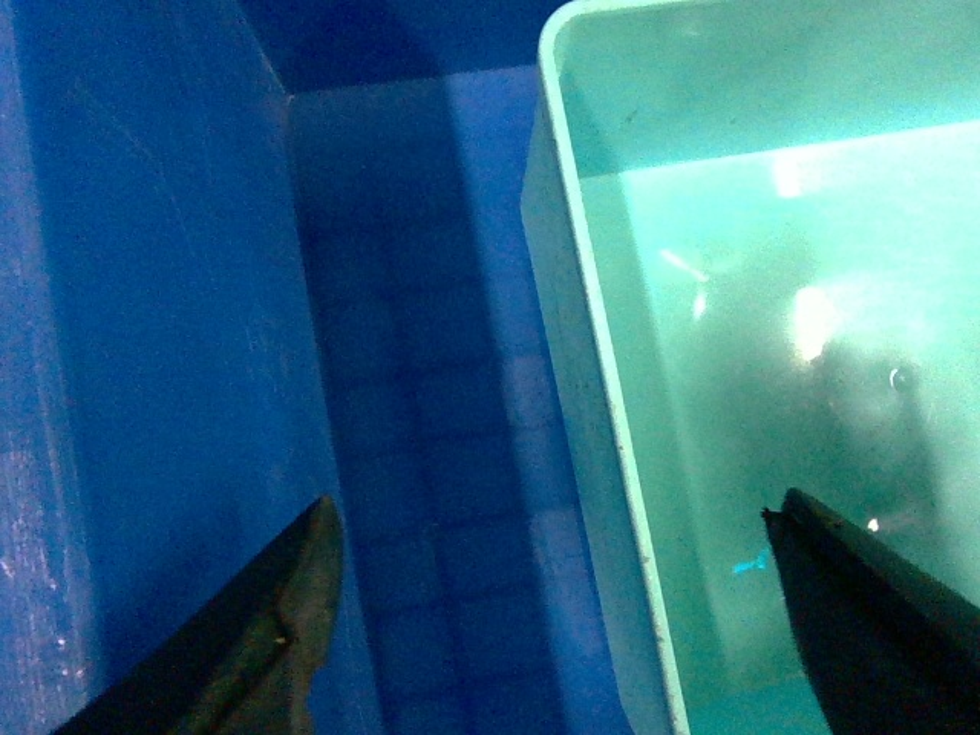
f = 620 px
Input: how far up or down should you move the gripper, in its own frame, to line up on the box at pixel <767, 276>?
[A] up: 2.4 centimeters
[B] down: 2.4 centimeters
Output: [B] down: 2.4 centimeters
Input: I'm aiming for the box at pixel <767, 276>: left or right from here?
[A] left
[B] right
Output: [B] right
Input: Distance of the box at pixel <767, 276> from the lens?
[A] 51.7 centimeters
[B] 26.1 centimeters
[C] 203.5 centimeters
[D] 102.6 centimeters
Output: [B] 26.1 centimeters
